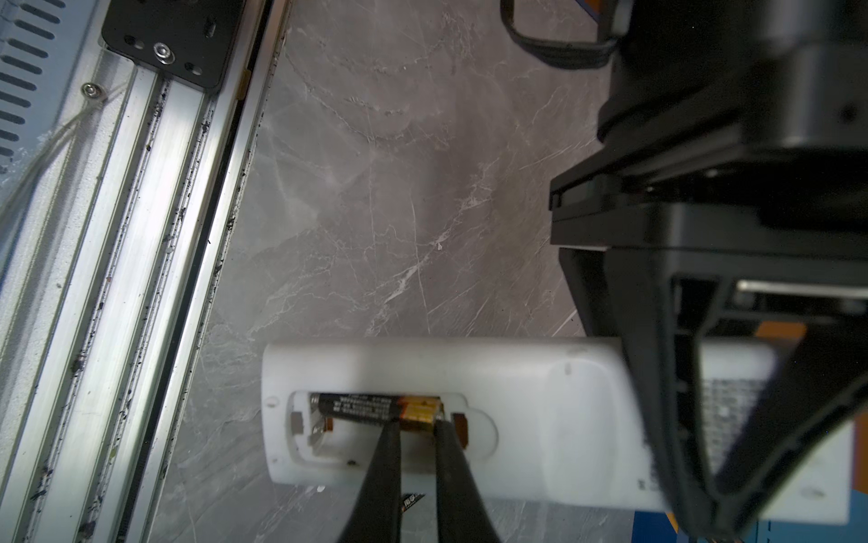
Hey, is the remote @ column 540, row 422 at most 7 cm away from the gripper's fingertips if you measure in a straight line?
Yes
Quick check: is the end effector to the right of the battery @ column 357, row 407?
Yes
